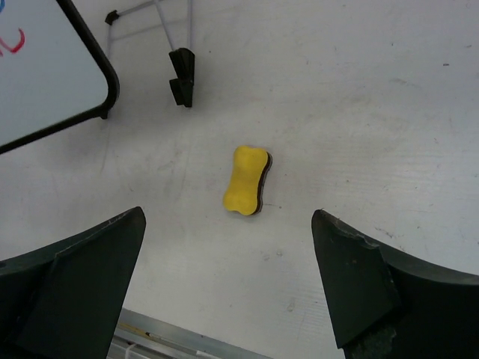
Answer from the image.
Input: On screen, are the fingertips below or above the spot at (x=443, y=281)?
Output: above
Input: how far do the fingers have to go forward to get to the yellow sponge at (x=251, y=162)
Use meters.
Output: 0.13 meters
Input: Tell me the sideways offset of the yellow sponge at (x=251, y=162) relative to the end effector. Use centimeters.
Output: 2 centimeters right
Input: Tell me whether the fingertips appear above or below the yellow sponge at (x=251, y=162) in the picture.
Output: below
